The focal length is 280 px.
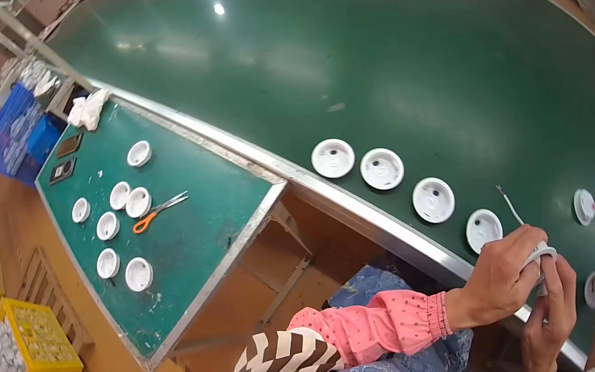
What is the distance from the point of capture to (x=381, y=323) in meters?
0.302

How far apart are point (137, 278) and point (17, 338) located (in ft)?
4.279

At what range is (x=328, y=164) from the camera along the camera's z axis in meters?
0.492

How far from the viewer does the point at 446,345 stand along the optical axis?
0.445 metres

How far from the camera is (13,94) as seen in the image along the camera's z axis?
137.6 cm

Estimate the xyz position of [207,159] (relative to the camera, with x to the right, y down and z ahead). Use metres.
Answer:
(-0.197, -0.061, 0.584)

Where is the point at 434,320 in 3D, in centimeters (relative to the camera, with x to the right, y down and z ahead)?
(16.3, 14.4, 26.0)

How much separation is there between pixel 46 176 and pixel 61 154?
0.118 metres

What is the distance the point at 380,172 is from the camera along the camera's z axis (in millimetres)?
468

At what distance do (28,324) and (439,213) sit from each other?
2.042m

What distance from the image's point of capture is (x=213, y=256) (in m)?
0.493

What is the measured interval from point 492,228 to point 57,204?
1176mm

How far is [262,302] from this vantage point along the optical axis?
106.5cm

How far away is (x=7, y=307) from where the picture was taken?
0.801 m

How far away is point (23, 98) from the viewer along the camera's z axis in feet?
4.470

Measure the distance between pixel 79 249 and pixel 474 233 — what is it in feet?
3.010

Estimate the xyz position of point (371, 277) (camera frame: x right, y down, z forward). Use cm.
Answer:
(17.3, 19.9, 57.9)
